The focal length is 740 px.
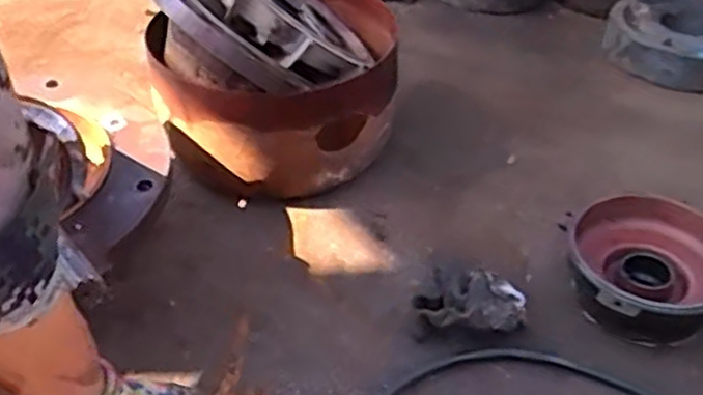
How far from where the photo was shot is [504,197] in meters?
0.96

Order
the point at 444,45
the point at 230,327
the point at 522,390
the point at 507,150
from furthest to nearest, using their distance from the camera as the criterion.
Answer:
the point at 444,45
the point at 507,150
the point at 230,327
the point at 522,390

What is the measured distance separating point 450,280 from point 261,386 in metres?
0.23

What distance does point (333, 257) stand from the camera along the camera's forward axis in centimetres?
86.7

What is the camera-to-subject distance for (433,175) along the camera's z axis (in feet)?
3.31

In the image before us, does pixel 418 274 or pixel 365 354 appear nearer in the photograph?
pixel 365 354

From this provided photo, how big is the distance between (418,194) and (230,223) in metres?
0.25

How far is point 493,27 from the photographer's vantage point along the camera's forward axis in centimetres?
133.8

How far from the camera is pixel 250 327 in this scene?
0.80m

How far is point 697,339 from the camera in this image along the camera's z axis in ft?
2.47

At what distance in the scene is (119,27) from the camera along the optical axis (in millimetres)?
1335

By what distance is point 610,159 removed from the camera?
1.02 meters

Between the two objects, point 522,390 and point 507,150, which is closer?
point 522,390

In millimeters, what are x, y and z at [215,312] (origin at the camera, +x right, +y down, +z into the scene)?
(-150, 126, 814)

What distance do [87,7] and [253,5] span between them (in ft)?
2.26

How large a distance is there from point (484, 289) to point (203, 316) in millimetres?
303

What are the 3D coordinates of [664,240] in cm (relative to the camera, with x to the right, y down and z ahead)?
(33.7, 4.6, 80.2)

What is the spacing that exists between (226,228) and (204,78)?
0.613ft

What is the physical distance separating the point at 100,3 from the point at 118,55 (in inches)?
7.98

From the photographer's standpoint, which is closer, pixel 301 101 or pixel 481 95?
pixel 301 101

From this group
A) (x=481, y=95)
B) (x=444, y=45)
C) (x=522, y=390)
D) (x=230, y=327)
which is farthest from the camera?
(x=444, y=45)

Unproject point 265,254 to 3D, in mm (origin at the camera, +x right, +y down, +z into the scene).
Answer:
(-101, 68, 880)

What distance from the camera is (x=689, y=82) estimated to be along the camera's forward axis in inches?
44.67
